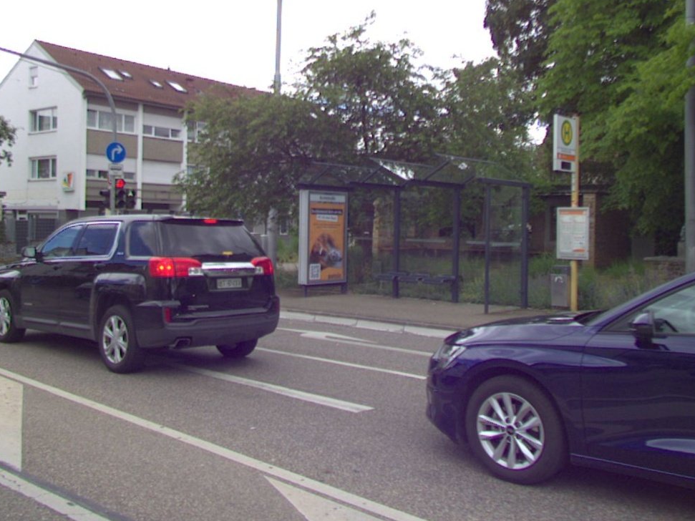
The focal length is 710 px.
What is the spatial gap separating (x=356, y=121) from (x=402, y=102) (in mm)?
1337

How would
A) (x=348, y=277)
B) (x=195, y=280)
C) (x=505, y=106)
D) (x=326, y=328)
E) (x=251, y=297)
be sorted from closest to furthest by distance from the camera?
(x=195, y=280), (x=251, y=297), (x=326, y=328), (x=348, y=277), (x=505, y=106)

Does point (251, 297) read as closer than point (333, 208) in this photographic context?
Yes

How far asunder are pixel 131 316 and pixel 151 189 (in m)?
39.2

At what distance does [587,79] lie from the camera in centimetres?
2429

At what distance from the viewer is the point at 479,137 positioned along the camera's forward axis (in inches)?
676

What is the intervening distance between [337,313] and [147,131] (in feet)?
112

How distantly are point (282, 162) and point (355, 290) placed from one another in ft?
12.1

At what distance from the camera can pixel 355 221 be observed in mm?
15981

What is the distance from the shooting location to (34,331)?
348 inches

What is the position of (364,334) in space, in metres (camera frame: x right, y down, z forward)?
(0.27, 1.20, 12.09)

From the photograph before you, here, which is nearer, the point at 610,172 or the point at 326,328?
the point at 326,328

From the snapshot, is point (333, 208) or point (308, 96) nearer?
point (333, 208)

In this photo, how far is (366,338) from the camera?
11.8 m

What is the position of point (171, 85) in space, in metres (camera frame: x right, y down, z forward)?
(-12.73, -12.29, 50.18)

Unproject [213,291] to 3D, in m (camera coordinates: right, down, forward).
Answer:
(-1.39, 0.31, 7.32)

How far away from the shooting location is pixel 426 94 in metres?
17.5

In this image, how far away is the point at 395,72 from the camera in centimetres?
1895

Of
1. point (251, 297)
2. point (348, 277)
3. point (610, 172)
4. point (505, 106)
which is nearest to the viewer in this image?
point (251, 297)

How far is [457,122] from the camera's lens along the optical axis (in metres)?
17.5

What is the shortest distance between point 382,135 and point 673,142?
8876mm

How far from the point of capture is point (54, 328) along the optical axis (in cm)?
835

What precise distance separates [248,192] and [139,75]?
34.4m
